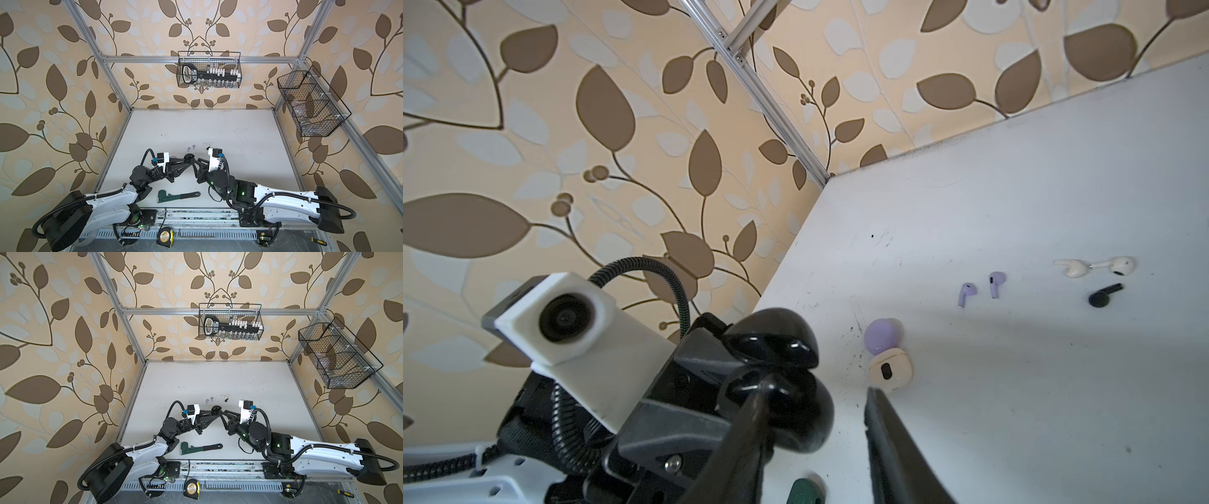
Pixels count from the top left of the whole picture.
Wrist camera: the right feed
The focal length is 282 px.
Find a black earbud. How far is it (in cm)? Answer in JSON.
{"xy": [1102, 296], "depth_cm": 27.4}
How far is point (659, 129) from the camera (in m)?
0.629
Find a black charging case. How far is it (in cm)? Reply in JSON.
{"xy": [795, 418], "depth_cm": 10.0}
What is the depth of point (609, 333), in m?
0.155
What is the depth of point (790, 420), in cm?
10.0
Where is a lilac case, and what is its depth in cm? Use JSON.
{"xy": [882, 336], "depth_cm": 38.7}
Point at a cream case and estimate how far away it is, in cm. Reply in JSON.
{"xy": [890, 371], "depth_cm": 34.5}
